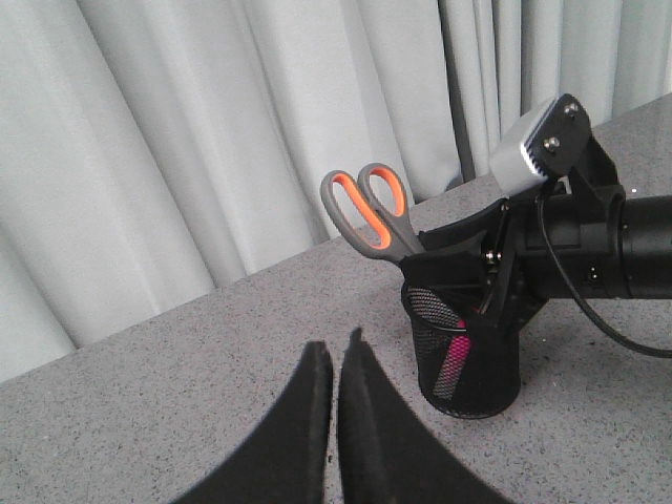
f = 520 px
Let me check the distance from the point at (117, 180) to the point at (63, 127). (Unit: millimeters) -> 62
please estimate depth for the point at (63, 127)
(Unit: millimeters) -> 449
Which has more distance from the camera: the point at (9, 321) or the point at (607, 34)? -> point at (607, 34)
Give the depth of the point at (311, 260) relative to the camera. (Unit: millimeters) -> 613
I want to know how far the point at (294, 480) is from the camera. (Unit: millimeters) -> 64
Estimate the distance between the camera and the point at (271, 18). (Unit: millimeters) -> 521
